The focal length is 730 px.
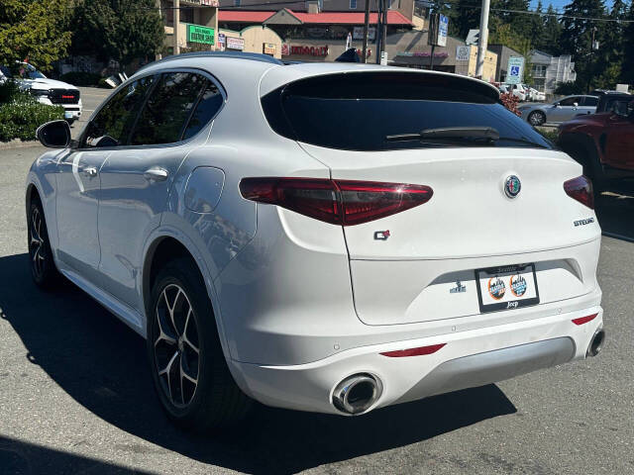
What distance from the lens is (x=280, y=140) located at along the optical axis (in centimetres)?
307

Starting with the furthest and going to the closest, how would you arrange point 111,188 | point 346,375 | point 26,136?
point 26,136 → point 111,188 → point 346,375

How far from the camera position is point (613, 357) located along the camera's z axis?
4836mm

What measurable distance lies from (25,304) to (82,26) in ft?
178

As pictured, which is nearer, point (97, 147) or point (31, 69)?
point (97, 147)

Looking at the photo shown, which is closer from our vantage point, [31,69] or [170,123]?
[170,123]

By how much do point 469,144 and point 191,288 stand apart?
54.0 inches

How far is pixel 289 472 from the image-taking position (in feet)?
10.6

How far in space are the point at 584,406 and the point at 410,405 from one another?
97 centimetres

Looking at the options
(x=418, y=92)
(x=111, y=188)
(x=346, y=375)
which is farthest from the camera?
(x=111, y=188)

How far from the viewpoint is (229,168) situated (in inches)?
122

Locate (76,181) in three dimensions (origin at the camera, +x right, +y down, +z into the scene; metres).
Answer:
(-1.54, -0.36, 4.70)

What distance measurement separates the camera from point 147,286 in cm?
373

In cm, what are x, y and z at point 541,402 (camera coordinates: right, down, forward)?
(124, 91, 405)

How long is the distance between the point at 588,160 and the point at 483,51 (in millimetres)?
9859

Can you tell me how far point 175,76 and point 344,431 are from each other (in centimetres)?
210

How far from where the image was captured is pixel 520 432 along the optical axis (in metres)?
3.66

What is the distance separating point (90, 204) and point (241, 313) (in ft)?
6.34

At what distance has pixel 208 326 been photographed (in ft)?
10.3

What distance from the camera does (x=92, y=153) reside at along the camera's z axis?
15.0 feet

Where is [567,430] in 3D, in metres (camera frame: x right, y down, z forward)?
(1.26, 0.98, 3.71)

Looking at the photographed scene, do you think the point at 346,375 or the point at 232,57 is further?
the point at 232,57

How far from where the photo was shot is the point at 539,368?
3281mm
